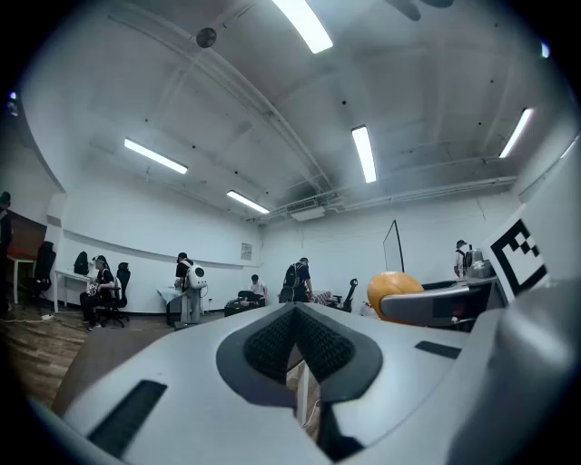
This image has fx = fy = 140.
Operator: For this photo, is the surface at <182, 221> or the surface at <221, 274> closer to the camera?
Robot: The surface at <182, 221>.
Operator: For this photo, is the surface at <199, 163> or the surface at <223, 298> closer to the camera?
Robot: The surface at <199, 163>.
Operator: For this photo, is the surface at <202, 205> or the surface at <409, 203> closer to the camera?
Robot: The surface at <409, 203>.
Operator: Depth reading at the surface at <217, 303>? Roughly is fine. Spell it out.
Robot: Three hundred eighty centimetres.
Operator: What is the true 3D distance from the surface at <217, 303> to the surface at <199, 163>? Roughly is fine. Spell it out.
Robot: Four hundred eleven centimetres.
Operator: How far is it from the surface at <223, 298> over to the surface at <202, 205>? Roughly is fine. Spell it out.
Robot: Three hundred eleven centimetres.
